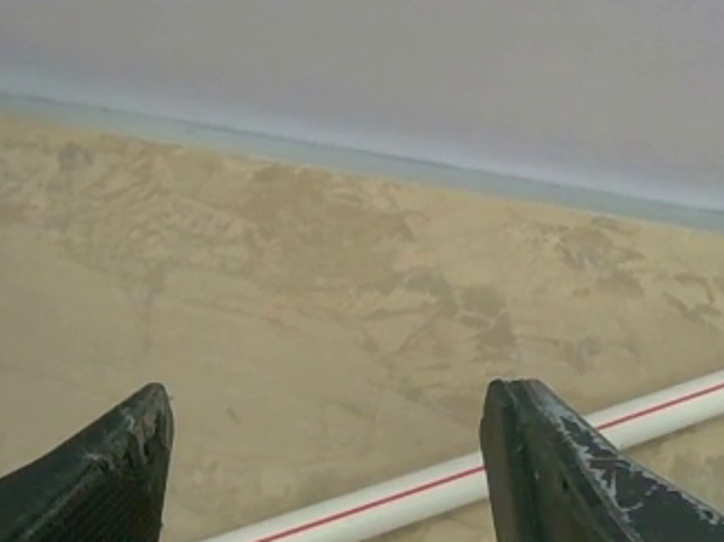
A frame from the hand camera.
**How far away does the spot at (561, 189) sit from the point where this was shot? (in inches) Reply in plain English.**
Close to 26.0 in.

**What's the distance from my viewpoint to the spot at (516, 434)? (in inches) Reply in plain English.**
Estimated at 5.4 in.

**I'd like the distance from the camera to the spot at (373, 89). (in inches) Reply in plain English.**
Maybe 24.2 in.

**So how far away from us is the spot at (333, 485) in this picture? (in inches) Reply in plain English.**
Close to 20.5 in.

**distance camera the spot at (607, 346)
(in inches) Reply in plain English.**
I'd estimate 23.5 in.

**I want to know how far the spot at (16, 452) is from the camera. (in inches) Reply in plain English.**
About 19.9 in from the camera.

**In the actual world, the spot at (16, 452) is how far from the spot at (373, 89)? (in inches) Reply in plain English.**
It's about 11.9 in.

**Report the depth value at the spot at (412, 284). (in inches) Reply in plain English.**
Roughly 23.6 in from the viewpoint.

